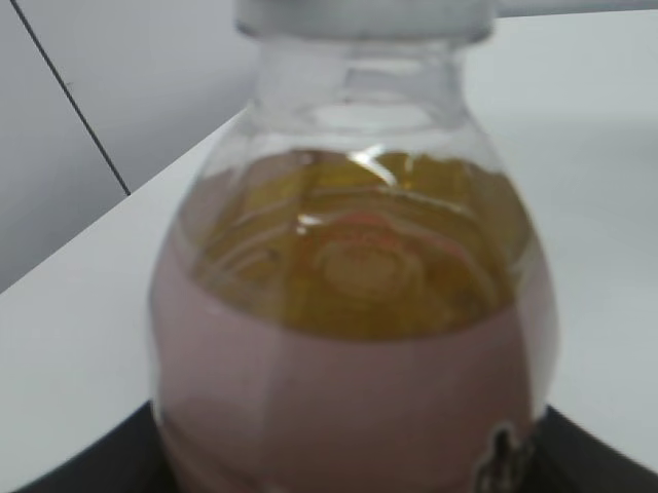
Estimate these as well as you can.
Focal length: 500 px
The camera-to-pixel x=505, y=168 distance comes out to 38 centimetres.
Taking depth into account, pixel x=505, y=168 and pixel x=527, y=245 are 8 centimetres apart.
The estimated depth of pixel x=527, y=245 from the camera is 32 centimetres.
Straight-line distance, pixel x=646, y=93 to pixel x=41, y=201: 54 centimetres.
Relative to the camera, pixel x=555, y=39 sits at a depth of 53 centimetres.
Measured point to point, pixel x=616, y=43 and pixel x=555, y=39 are 6 centimetres apart.
